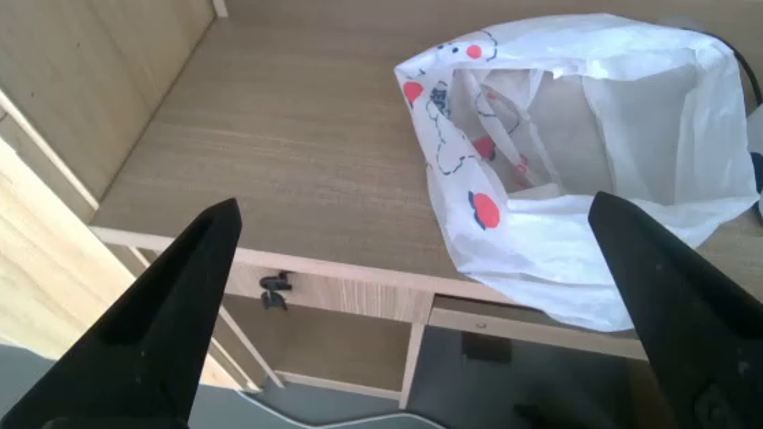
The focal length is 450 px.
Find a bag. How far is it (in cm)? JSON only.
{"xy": [577, 154], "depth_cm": 45.0}
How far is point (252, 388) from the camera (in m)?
0.970
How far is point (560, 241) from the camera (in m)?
0.300
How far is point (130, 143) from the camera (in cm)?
45.8
